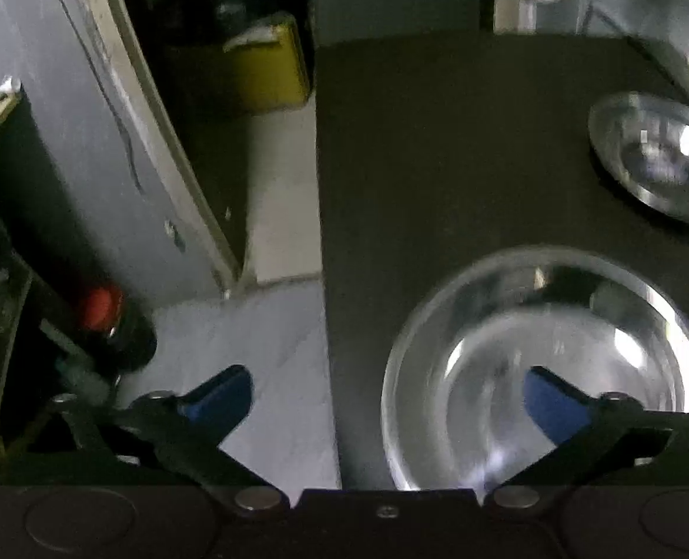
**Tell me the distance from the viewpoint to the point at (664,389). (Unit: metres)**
0.172 metres

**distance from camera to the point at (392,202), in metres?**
0.293 metres

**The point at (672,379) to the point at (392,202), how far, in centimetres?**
20.7 centimetres

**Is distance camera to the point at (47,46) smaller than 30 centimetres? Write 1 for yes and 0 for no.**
0

